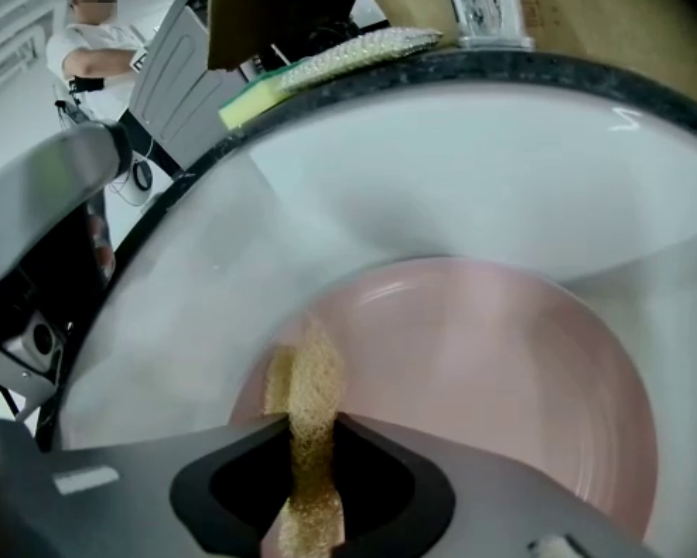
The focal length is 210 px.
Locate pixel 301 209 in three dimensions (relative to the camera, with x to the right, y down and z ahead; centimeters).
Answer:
(-4.5, -7.0, 20.7)

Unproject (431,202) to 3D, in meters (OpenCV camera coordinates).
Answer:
(0.059, -0.054, 0.147)

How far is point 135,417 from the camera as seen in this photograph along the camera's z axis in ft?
0.327

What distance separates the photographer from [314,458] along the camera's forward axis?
2.93 inches

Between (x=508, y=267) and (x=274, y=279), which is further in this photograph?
(x=274, y=279)

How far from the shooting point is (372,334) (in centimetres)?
16.0

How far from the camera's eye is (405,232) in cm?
17.5

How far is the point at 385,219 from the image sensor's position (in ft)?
0.577

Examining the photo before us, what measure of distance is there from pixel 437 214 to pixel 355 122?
0.275 ft

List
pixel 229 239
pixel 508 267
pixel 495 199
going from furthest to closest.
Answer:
pixel 229 239 > pixel 508 267 > pixel 495 199

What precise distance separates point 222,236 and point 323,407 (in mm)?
167

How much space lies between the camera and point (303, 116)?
5.36 inches

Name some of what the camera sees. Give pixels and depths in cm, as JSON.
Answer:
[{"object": "thin golden scrubbing sponge", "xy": [313, 447], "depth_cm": 7.6}, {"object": "plate", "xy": [499, 376], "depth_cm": 12.9}]

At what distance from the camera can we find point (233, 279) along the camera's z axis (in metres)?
0.173

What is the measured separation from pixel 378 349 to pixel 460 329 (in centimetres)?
6.4

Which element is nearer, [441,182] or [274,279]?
[441,182]

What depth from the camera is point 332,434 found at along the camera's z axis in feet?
0.272

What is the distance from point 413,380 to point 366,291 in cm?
7.6
